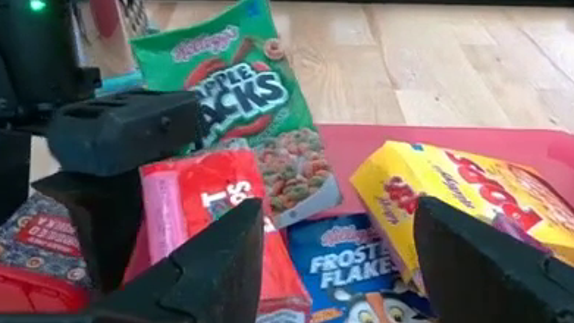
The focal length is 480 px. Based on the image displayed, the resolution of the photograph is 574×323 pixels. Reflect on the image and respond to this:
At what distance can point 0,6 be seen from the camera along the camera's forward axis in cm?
17.9

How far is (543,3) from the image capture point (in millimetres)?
619

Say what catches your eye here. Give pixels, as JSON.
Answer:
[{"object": "cereal boxes", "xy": [480, 209]}]

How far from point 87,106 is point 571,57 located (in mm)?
522

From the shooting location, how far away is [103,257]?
0.19 m

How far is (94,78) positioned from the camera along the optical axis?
0.22 metres

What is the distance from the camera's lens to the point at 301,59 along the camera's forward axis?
493 millimetres

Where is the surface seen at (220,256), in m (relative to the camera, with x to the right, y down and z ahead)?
(-0.010, 0.015, 0.076)

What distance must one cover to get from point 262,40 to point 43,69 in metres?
0.11

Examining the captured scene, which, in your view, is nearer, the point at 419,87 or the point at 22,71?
the point at 22,71

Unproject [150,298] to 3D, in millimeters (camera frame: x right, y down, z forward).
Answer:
(-18, 18, 63)

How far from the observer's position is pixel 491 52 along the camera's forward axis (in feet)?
1.71

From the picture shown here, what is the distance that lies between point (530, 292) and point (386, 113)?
36.9cm

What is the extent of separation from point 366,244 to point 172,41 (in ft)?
0.48

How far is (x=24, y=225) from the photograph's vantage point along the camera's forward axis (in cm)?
24.2

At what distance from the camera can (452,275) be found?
8.7 centimetres

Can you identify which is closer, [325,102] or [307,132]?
[307,132]

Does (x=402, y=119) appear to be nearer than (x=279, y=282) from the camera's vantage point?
No
